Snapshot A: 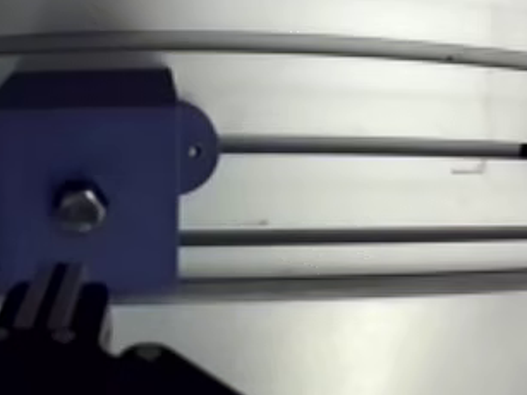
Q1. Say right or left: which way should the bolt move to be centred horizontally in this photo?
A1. right

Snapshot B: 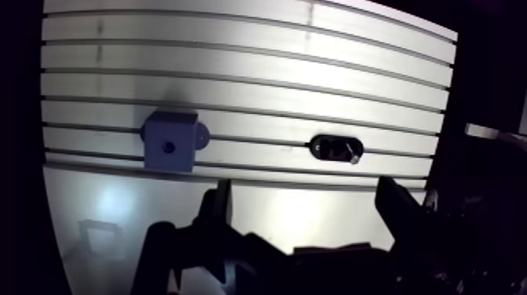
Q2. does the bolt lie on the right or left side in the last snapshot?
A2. right

